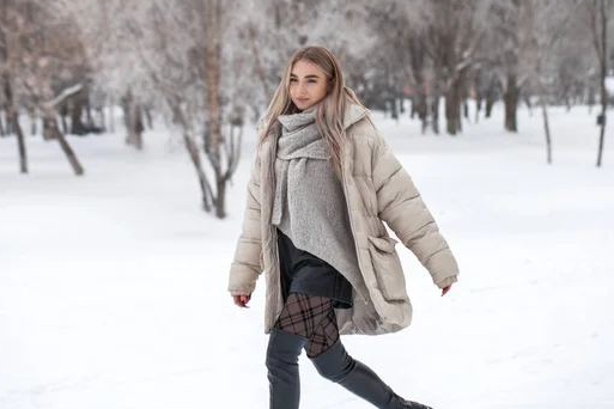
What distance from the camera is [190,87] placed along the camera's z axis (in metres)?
14.6

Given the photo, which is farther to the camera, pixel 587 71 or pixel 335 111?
pixel 587 71

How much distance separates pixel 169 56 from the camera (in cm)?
1359

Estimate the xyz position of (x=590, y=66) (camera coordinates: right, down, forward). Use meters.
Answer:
(19.44, -9.47, 49.89)

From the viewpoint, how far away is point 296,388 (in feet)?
9.54

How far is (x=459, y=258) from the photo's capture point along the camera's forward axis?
873 cm

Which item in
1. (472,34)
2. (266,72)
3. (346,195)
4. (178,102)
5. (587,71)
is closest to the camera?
(346,195)

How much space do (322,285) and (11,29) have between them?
20484mm

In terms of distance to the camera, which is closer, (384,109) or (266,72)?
(266,72)

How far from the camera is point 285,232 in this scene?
9.61ft

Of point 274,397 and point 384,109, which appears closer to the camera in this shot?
point 274,397

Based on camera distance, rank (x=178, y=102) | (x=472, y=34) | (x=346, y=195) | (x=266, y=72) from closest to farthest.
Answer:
(x=346, y=195) → (x=178, y=102) → (x=266, y=72) → (x=472, y=34)

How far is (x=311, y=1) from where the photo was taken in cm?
2199

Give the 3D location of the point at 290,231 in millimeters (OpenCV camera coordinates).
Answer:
(-66, 106, 2914)

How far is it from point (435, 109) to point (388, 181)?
30675 millimetres

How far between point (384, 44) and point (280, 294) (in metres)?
29.4

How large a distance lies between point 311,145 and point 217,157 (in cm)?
1089

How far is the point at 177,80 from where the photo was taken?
14107mm

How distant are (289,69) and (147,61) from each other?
37.8 ft

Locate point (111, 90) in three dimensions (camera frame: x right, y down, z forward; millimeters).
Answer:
(-6319, -3704, 23915)

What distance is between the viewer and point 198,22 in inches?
528

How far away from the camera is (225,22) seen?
45.6 ft

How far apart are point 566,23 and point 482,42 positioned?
6595mm
